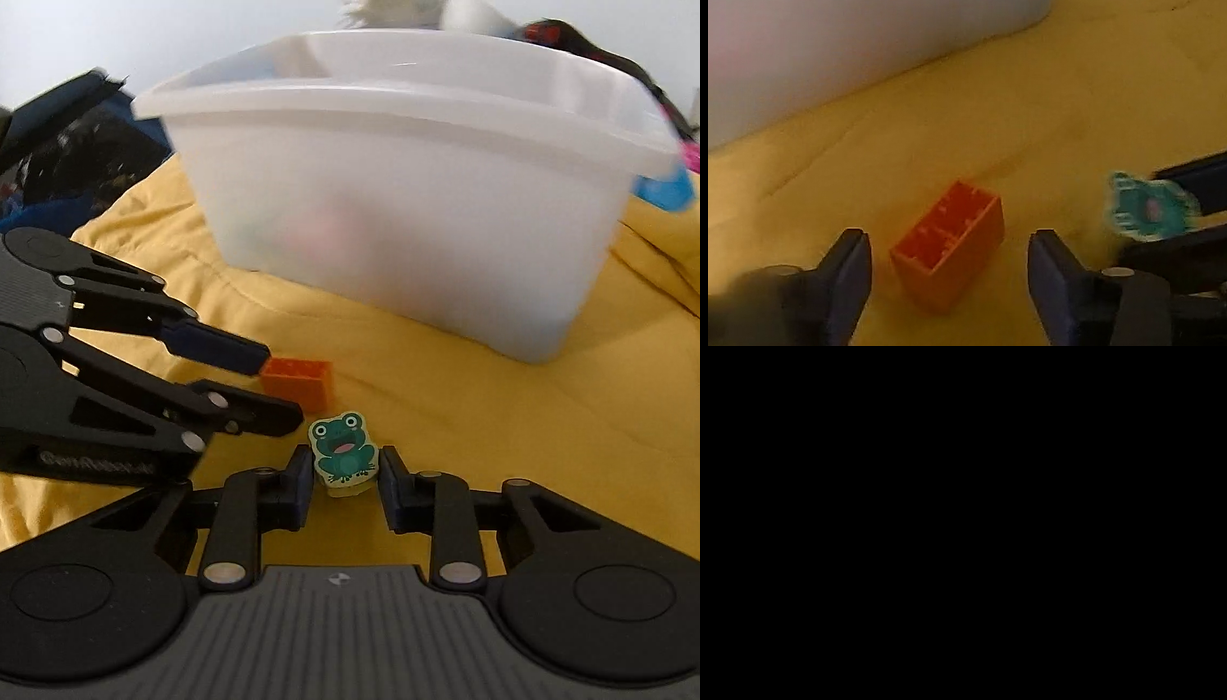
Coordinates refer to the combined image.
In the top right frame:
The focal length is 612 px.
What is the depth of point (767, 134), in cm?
19.8
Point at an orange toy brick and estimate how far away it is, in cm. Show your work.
Location: (949, 246)
Edges: (906, 295), (998, 196)
Size in the image = √((998 − 906)² + (295 − 196)²) = 135 px
True size ≈ 3.7 cm
Distance = focal length × true size ÷ size in the image = 612 × 3.7 ÷ 135 = 16.8 cm
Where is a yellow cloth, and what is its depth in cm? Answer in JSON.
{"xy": [1195, 57], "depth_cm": 25.2}
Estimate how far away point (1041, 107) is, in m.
0.22
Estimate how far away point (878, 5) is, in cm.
18.9
